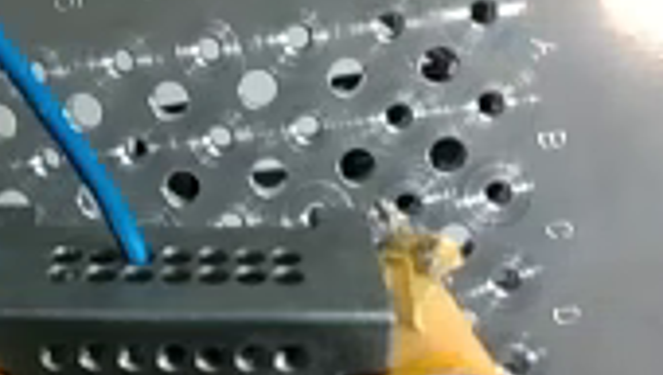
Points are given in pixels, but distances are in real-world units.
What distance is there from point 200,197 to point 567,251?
91mm

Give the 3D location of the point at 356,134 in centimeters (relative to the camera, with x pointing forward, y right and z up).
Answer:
(29.0, 0.6, 1.3)

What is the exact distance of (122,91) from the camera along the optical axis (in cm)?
28.5

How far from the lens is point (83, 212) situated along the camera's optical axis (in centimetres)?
28.0

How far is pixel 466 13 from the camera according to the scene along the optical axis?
0.29 metres

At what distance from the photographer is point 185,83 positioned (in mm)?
286

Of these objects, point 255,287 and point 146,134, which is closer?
point 255,287

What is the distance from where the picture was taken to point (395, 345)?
0.382 ft

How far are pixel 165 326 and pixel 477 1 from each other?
0.19 meters

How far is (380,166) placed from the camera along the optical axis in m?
0.29

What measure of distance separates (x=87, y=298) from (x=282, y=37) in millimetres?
179

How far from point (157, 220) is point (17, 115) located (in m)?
0.04

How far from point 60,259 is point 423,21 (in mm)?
180

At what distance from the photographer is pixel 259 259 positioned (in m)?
0.12

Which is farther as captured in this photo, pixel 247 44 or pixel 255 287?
pixel 247 44

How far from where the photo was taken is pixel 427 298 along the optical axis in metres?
0.12

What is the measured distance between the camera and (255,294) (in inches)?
4.53

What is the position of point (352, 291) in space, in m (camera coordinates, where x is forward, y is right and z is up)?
(0.117, 0.002, -0.010)

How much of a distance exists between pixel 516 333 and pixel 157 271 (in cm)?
19.5

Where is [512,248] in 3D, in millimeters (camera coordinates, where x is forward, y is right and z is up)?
(296, 44, -15)
